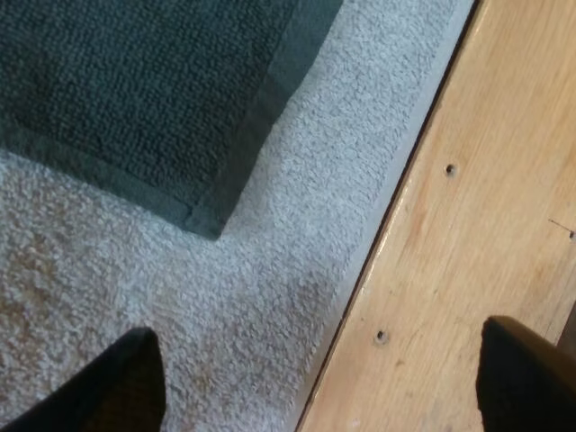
I want to know how far the spot at (x=343, y=112) is from the camera. Round it.
Answer:
About 7 inches.
Which one is closer to the lens, the spot at (x=462, y=384) or the spot at (x=205, y=335), in this image?
Answer:
The spot at (x=205, y=335).
I'm trying to tell which is farther from the camera, the spot at (x=481, y=222) or the spot at (x=167, y=224).
Answer:
The spot at (x=481, y=222).
